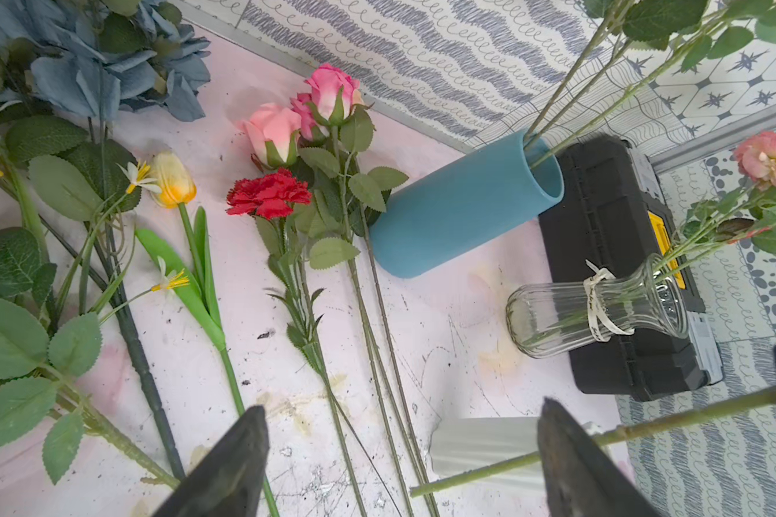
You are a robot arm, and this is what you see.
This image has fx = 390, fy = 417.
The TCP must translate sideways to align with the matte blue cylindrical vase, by 6.7 centimetres right.
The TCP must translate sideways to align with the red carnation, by 11.7 centimetres left.
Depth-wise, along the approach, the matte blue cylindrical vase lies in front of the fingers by 26.4 centimetres.
